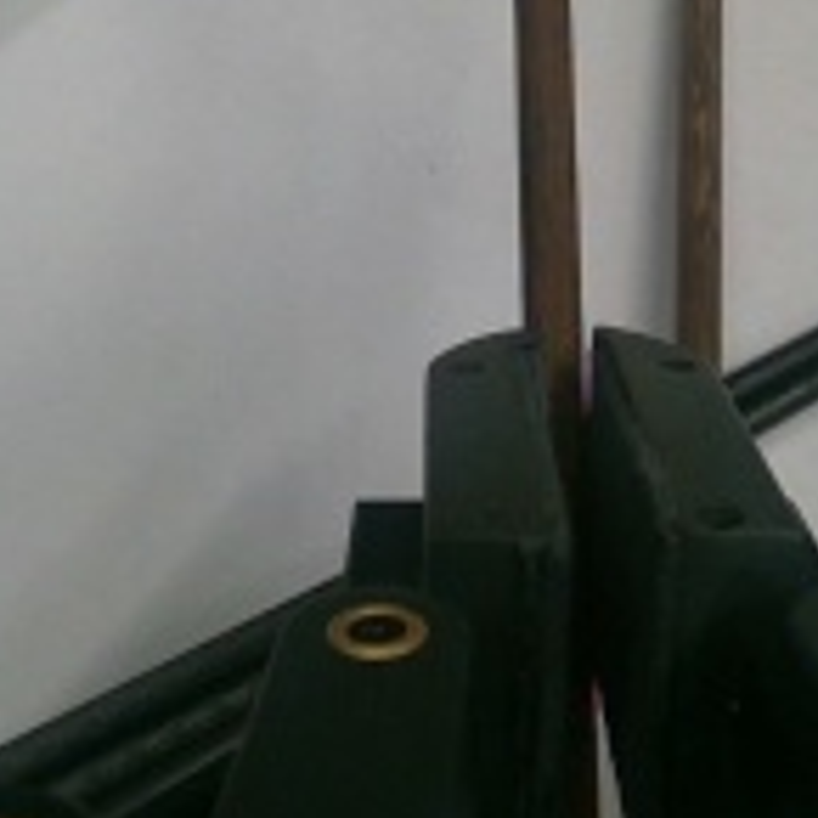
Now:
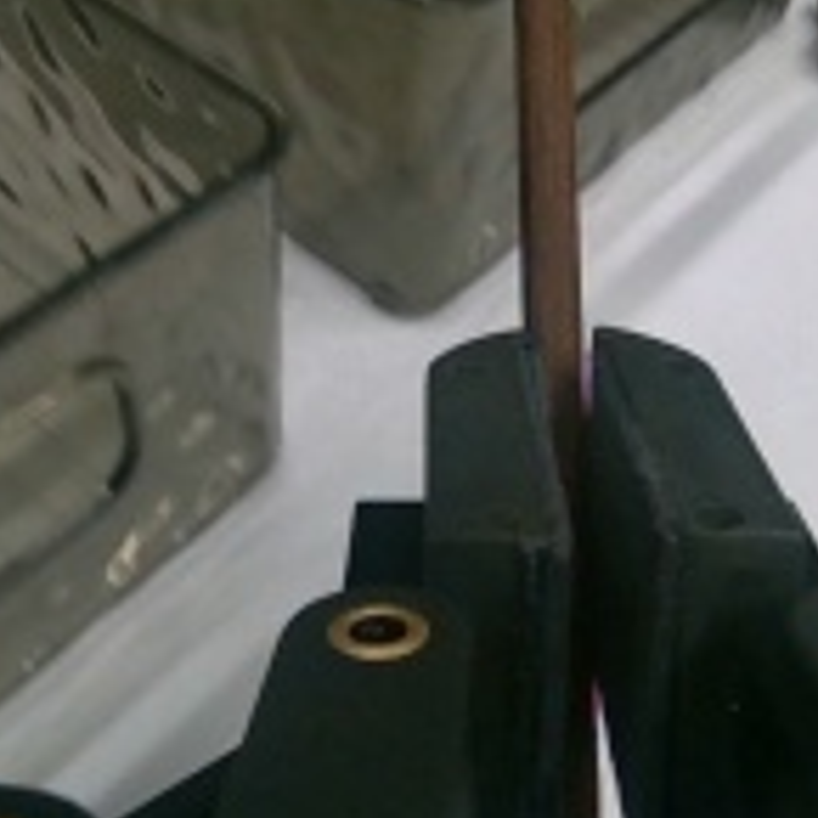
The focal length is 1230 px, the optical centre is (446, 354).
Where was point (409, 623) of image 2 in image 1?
on the gripper
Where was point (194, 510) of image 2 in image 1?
out of view
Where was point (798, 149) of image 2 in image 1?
out of view
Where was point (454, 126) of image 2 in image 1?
out of view
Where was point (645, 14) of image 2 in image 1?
out of view
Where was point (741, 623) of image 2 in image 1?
on the gripper
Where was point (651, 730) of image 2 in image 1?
on the gripper
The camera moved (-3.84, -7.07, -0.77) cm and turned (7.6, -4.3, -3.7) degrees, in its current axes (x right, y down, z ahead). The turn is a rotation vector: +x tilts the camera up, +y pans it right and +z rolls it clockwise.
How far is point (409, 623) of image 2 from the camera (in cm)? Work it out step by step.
Match in image 1: it moves with the camera, so can't triangulate
Depth: about 7.4 cm
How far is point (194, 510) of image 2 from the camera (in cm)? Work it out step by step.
Match in image 1: out of view, so can't triangulate
Depth: about 20.5 cm
